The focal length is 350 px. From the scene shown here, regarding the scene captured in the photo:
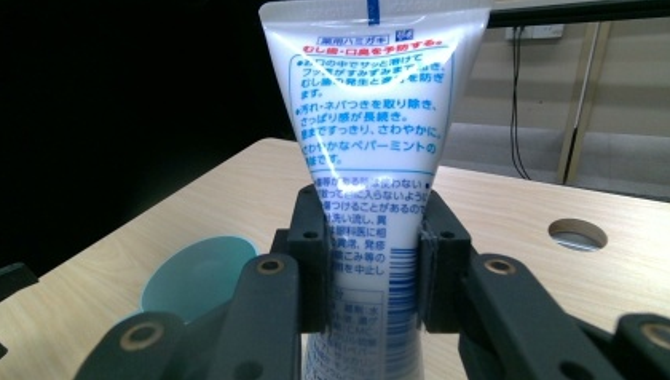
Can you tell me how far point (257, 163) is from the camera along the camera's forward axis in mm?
619

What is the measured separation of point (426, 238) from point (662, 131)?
1.509 meters

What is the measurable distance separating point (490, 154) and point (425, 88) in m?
1.565

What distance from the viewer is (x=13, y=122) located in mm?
668

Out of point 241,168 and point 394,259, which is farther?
point 241,168

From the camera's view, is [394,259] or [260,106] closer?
[394,259]

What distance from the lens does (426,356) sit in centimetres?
27.4

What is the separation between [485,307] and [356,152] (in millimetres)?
37

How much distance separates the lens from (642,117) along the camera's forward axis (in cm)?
114.0

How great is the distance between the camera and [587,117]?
122.1 centimetres

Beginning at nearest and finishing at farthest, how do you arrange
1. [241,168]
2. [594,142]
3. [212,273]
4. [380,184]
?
[380,184] < [212,273] < [241,168] < [594,142]

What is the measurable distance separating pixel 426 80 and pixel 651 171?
1.581m

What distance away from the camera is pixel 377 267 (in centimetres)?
7.6

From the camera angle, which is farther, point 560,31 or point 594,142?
point 594,142

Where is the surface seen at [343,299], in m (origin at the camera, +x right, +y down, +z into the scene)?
(0.002, 0.024, 0.078)

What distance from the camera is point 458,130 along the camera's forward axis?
1.510 m

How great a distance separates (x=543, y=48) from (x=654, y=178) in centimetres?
60.7

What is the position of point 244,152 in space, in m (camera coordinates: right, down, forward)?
(-0.174, -0.072, 0.668)

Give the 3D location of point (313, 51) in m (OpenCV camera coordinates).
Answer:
(-0.005, -0.031, 0.077)

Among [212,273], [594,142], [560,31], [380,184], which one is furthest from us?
[594,142]

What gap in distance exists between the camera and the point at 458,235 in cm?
7.4

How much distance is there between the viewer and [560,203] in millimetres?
392

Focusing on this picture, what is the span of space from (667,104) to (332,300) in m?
1.480
